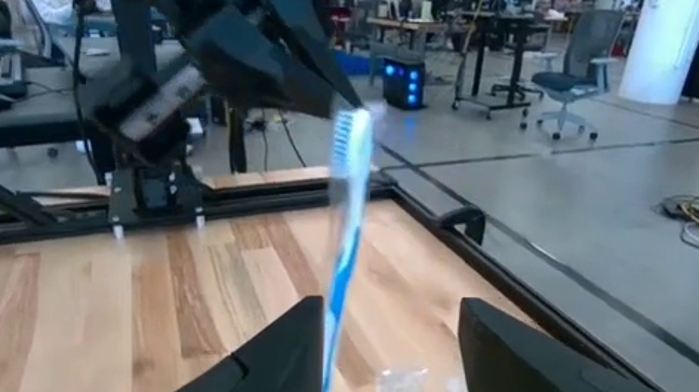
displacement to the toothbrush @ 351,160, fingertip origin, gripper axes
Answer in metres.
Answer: Left by 0.009m, then up by 0.015m, then forward by 0.099m
